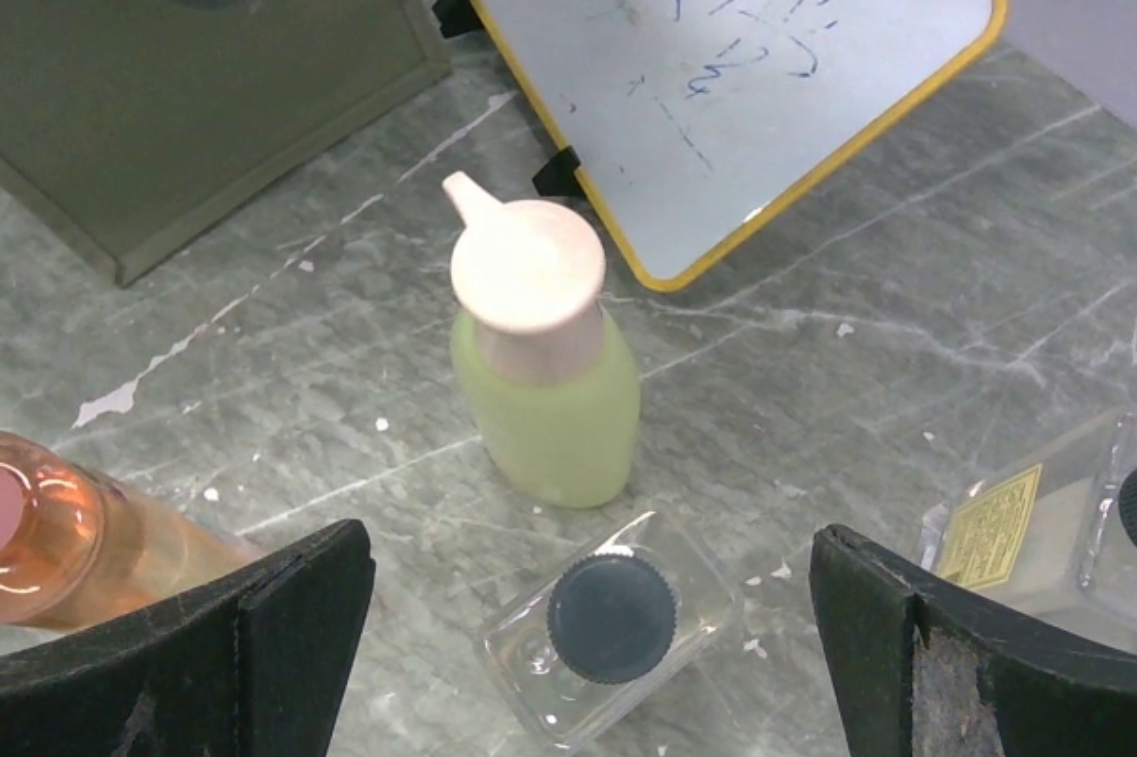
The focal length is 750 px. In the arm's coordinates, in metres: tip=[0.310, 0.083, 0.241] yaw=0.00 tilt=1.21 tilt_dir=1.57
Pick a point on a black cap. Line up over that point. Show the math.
Black cap: at (610, 603)
Where the gripper would land: (602, 575)
Error right in the picture ≈ 0.002 m
Error up in the picture ≈ -0.008 m
Picture right, in the arm's axes = (cos(yaw), sin(yaw)) = (cos(0.00), sin(0.00)) = (1.000, 0.000)
Picture up, in the arm's axes = (-sin(yaw), cos(yaw)) = (0.000, 1.000)
Move = error right × picture right + error up × picture up = 0.002 × (1.000, 0.000) + (-0.008) × (0.000, 1.000) = (0.002, -0.008) m
Goal = tip + move = (0.310, 0.083) + (0.002, -0.008) = (0.312, 0.075) m
Distance to move = √(0.002² + (-0.008)²) = 0.008 m
Lined up already (within 0.02 m)? 0.008 < 0.02, so yes
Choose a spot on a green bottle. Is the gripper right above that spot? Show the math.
Green bottle: at (543, 363)
Where the gripper would land: (602, 575)
Error right in the picture ≈ -0.021 m
Error up in the picture ≈ 0.073 m
Picture right, in the arm's axes = (cos(yaw), sin(yaw)) = (cos(0.00), sin(0.00)) = (1.000, 0.000)
Picture up, in the arm's axes = (-sin(yaw), cos(yaw)) = (0.000, 1.000)
Move = error right × picture right + error up × picture up = -0.021 × (1.000, 0.000) + 0.073 × (0.000, 1.000) = (-0.021, 0.073) m
Goal = tip + move = (0.310, 0.083) + (-0.021, 0.073) = (0.289, 0.156) m
Distance to move = √((-0.021)² + 0.073²) = 0.076 m
Lined up (within 0.02 m)? 0.076 ≥ 0.02, so no
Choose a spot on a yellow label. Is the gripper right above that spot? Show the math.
Yellow label: at (988, 527)
Where the gripper would land: (602, 575)
Error right in the picture ≈ 0.158 m
Error up in the picture ≈ 0.035 m
Picture right, in the arm's axes = (cos(yaw), sin(yaw)) = (cos(0.00), sin(0.00)) = (1.000, 0.000)
Picture up, in the arm's axes = (-sin(yaw), cos(yaw)) = (0.000, 1.000)
Move = error right × picture right + error up × picture up = 0.158 × (1.000, 0.000) + 0.035 × (0.000, 1.000) = (0.158, 0.035) m
Goal = tip + move = (0.310, 0.083) + (0.158, 0.035) = (0.468, 0.118) m
Distance to move = √(0.158² + 0.035²) = 0.162 m
Lined up (within 0.02 m)? 0.162 ≥ 0.02, so no
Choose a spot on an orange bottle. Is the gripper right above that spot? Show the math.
Orange bottle: at (95, 552)
Where the gripper would land: (602, 575)
Error right in the picture ≈ -0.154 m
Error up in the picture ≈ 0.008 m
Picture right, in the arm's axes = (cos(yaw), sin(yaw)) = (cos(0.00), sin(0.00)) = (1.000, 0.000)
Picture up, in the arm's axes = (-sin(yaw), cos(yaw)) = (0.000, 1.000)
Move = error right × picture right + error up × picture up = -0.154 × (1.000, 0.000) + 0.008 × (0.000, 1.000) = (-0.154, 0.008) m
Goal = tip + move = (0.310, 0.083) + (-0.154, 0.008) = (0.156, 0.091) m
Distance to move = √((-0.154)² + 0.008²) = 0.154 m
Lined up (within 0.02 m)? 0.154 ≥ 0.02, so no
